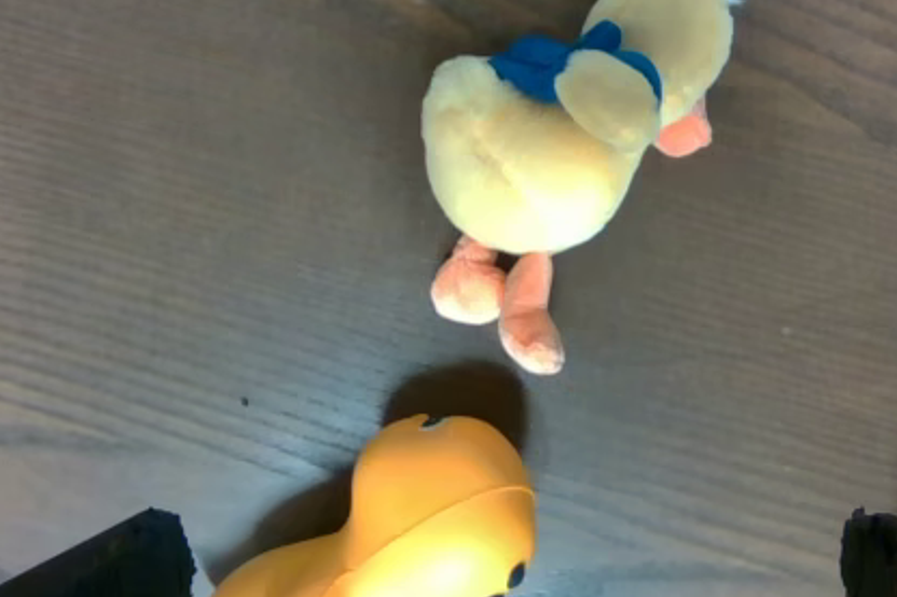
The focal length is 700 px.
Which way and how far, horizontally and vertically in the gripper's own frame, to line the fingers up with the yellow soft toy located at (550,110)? right: 1.2 cm; up: 3.2 cm
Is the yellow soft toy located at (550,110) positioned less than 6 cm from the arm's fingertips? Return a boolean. false
